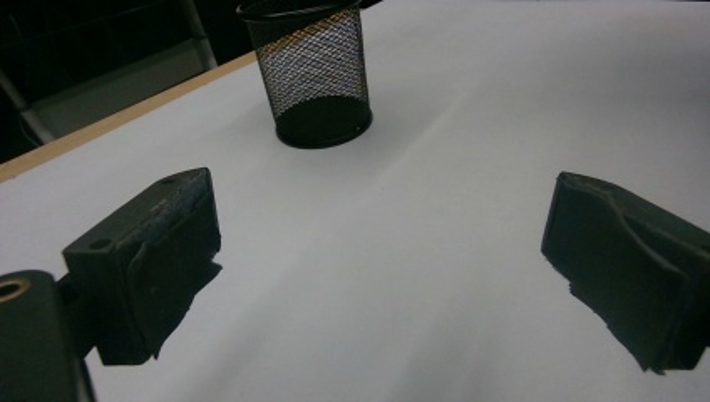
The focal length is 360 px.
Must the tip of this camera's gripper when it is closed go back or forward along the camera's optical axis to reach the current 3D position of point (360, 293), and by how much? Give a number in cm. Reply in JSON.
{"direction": "forward", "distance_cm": 6.4}

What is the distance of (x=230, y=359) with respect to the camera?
0.157m

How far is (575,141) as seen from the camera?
0.252 metres

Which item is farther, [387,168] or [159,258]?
[387,168]

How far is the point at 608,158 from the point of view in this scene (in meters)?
0.233

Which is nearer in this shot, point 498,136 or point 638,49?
point 498,136

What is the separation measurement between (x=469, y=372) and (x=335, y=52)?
0.208 meters

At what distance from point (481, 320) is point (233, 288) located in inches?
4.78

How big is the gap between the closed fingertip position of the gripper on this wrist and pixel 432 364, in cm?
7.4

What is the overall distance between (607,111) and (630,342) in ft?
0.888

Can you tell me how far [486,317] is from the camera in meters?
0.157

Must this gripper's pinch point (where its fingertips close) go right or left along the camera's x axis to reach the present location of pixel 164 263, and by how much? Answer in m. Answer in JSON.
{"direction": "left", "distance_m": 0.049}

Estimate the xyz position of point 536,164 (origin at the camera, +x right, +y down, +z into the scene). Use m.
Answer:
(0.118, -0.024, 0.236)

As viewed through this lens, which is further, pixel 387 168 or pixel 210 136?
pixel 210 136

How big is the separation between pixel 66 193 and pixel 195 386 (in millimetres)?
224

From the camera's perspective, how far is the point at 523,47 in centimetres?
40.4

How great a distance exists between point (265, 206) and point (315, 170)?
4.8 cm

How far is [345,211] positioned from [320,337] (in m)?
0.083

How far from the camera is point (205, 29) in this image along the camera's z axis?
163.0 centimetres

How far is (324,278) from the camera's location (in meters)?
0.185

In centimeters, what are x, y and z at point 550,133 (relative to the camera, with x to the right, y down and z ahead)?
(14.2, -5.0, 26.3)

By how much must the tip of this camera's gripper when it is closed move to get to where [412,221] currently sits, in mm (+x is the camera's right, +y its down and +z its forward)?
(23, 10, 98)

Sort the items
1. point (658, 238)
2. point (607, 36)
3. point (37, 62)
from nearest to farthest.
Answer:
1. point (658, 238)
2. point (607, 36)
3. point (37, 62)

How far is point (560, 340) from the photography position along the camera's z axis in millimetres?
145

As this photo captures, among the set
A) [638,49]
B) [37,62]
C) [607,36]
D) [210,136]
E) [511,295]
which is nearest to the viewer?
[511,295]

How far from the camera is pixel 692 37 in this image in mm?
378

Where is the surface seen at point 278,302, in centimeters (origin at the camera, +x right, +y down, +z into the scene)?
(-3.7, 4.9, 17.7)
